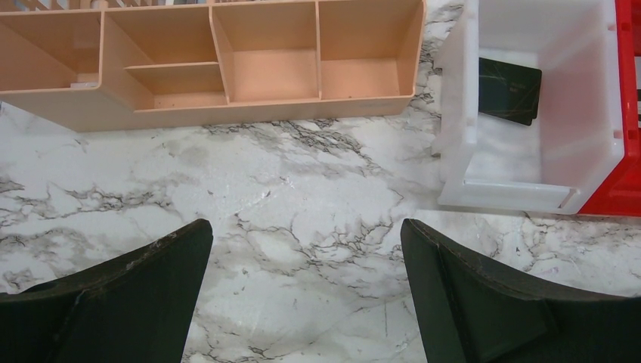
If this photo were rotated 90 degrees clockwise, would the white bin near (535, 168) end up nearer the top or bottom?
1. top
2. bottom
2

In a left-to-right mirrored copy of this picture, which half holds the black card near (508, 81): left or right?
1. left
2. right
1

